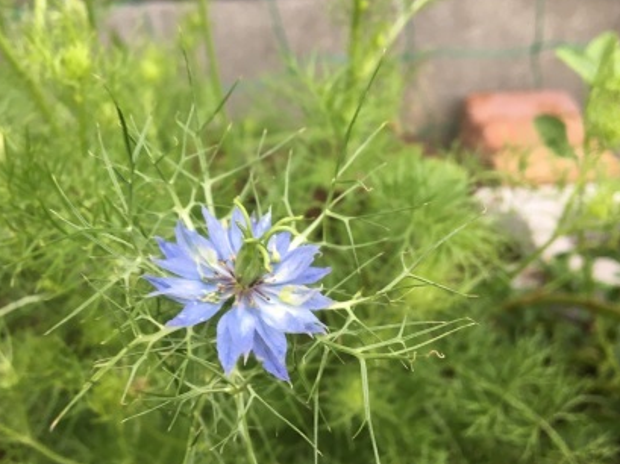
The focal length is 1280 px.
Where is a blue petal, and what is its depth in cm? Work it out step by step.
Position in the image: (235, 335)
Edge pixels: (226, 373), (241, 304)
Span in the image = sqrt((241 - 226)**2 + (373 - 304)**2) = 71 px
True span ~ 1.6 cm
Depth = focal length * true span / span in the image = 1280 * 1.6 / 71 = 28.8 cm
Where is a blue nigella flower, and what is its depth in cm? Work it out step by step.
Position in the image: (244, 284)
Edge pixels: (158, 238), (320, 332)
Span in the image = sqrt((320 - 158)**2 + (332 - 238)**2) = 187 px
True span ~ 4.4 cm
Depth = focal length * true span / span in the image = 1280 * 4.4 / 187 = 30.1 cm
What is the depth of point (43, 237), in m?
0.366
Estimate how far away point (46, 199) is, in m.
0.368
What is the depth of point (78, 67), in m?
0.367
